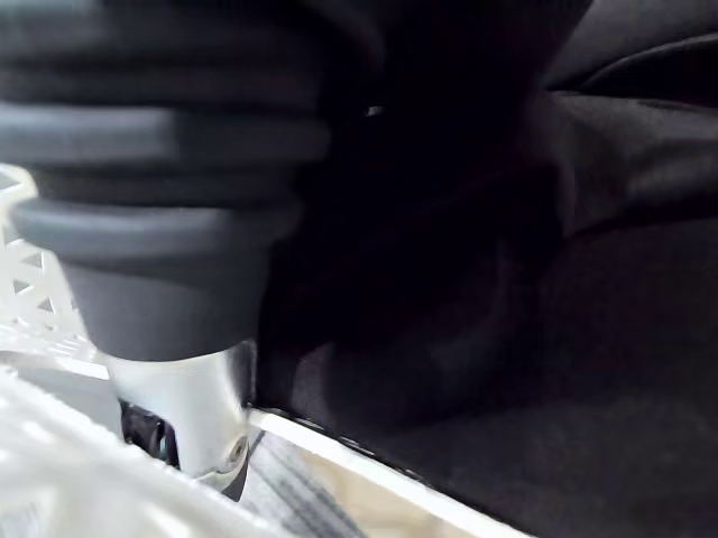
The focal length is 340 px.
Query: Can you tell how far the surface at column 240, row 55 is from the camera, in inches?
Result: 1.8 inches
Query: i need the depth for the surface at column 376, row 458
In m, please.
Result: 0.073 metres
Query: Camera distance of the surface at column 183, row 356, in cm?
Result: 6.4 centimetres
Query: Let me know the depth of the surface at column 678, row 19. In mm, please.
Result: 127 millimetres
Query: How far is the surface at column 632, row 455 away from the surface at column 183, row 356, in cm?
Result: 9.9 centimetres
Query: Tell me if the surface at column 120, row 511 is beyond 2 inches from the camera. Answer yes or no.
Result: Yes
